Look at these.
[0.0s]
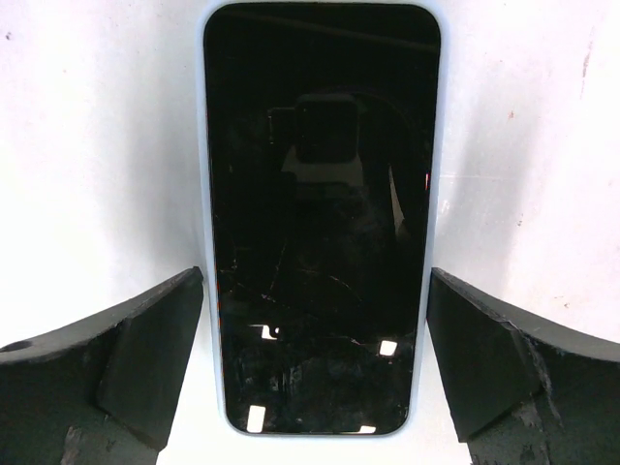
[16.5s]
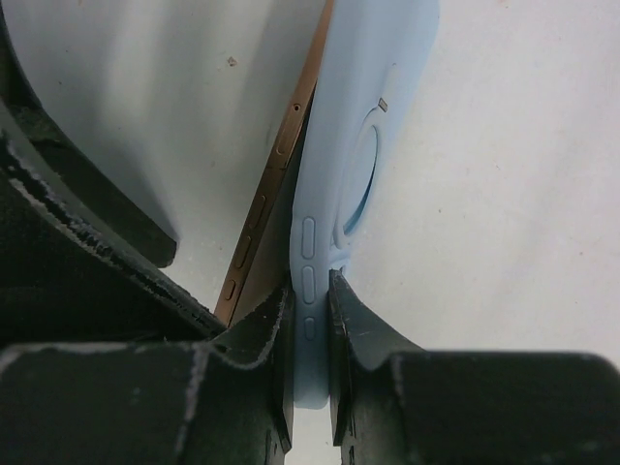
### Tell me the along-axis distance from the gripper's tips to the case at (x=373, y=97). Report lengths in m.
The gripper's remaining advance to be level with the case at (x=373, y=97) is 0.026 m.

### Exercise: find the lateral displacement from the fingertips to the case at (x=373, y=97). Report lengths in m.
To line the gripper up with the case at (x=373, y=97), it needs to move 0.019 m right.

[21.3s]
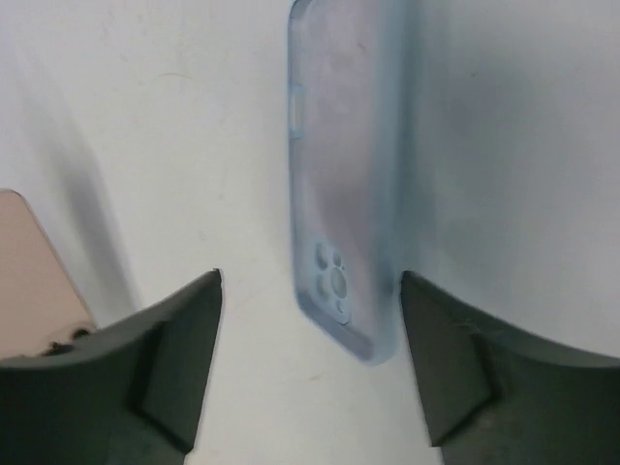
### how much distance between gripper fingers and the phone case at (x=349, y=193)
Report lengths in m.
The gap from the gripper tips to the phone case at (x=349, y=193) is around 0.048 m.

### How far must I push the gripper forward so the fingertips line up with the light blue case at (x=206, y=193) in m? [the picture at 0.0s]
Projected onto the approach axis, the distance from the fingertips to the light blue case at (x=206, y=193) comes to 0.013 m.

